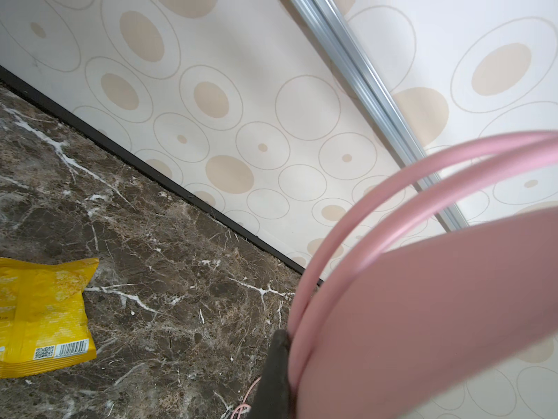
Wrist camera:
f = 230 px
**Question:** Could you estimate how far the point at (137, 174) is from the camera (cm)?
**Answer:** 47.9 centimeters

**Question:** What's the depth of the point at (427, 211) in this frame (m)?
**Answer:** 0.060 meters

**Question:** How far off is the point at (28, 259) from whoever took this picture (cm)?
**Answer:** 34.2 centimeters

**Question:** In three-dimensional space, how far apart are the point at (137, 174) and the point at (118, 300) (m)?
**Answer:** 0.220 meters

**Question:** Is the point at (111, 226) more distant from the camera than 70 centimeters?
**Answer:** nope

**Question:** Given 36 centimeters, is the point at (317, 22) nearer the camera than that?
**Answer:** yep

